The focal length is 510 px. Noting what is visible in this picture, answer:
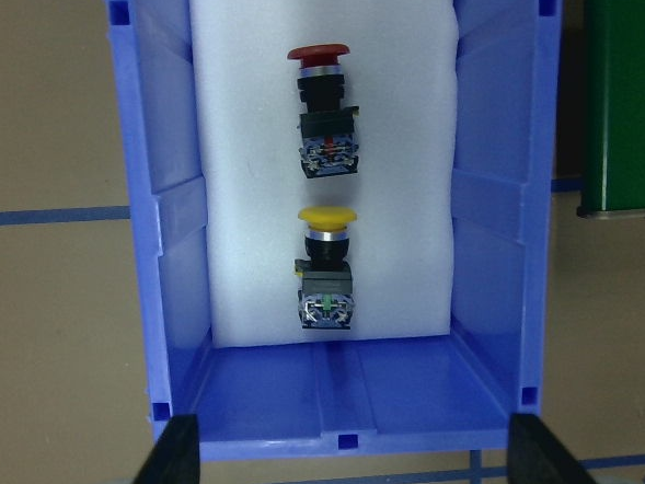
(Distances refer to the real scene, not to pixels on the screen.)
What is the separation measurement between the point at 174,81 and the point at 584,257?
0.325 m

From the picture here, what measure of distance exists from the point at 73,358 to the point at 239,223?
175 millimetres

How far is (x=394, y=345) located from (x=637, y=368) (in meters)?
0.219

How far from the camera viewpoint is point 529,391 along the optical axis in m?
0.263

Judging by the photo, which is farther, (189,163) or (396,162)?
(396,162)

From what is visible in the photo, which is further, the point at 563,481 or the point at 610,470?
the point at 610,470

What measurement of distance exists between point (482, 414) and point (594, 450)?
0.226m

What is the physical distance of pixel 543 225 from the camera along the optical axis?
245mm

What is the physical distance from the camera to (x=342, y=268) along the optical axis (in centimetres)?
33.0

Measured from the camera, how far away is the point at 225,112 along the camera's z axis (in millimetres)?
333

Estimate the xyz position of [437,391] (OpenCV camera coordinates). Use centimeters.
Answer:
(6.8, 8.9, 30.2)

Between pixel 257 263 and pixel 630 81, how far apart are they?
0.849 ft

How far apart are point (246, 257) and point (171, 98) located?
0.396 ft

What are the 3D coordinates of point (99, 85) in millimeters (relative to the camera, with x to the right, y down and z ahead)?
(-156, -109, 353)

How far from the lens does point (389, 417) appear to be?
0.279 metres

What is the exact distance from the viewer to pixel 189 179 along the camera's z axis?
307mm

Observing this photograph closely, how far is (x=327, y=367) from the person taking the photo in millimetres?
334

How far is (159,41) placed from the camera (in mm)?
258

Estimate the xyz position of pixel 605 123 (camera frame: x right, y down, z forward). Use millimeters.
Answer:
(171, -72, 309)

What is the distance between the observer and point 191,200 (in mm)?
301

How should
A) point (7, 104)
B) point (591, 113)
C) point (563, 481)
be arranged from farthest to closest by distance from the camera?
1. point (7, 104)
2. point (591, 113)
3. point (563, 481)

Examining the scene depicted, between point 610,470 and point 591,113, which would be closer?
point 591,113

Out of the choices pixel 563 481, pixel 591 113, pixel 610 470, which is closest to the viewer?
pixel 563 481
